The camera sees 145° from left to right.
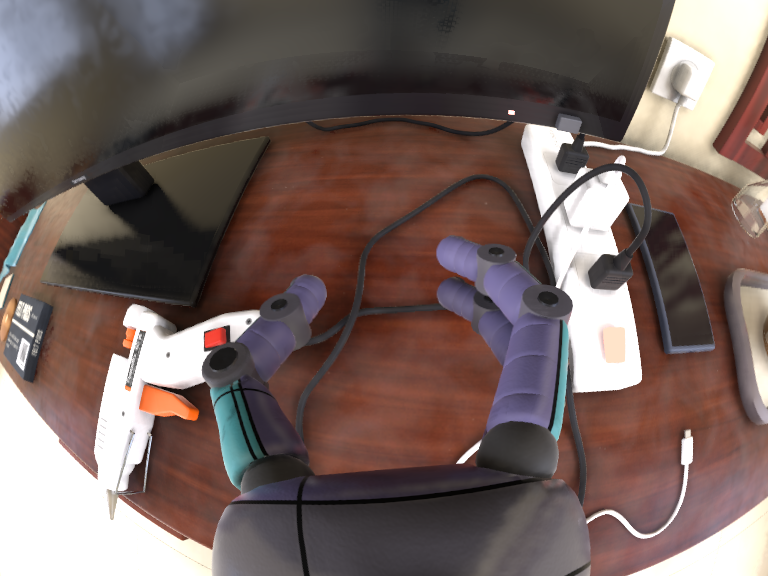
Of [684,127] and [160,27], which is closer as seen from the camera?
[160,27]

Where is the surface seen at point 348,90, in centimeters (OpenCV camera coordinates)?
(-2.2, -12.2, 15.9)

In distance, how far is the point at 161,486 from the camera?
15.9 cm

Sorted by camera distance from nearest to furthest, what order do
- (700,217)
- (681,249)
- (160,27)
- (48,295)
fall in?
(160,27), (681,249), (700,217), (48,295)

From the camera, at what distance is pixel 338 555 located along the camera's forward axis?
0.022m

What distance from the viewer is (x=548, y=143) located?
23.2cm

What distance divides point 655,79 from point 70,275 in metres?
0.811

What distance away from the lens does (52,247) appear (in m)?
0.334

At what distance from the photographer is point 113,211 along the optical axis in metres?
0.306

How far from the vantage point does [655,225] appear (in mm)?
206

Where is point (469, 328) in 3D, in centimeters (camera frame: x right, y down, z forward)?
(5.7, 2.7, 19.7)

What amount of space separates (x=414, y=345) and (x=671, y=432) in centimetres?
22.0

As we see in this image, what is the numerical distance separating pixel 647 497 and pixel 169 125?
1.525 feet

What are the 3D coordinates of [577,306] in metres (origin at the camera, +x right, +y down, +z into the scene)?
(0.122, 0.012, 0.164)

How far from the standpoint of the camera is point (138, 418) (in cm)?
16.3

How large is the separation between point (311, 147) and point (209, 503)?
1.143ft

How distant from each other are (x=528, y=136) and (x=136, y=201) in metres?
0.480

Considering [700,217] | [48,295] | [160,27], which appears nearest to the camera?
[160,27]

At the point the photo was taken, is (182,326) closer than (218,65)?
No

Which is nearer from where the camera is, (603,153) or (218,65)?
(218,65)

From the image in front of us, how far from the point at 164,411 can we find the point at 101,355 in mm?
153

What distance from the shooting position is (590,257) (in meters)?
0.177

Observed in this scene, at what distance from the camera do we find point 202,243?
245 mm
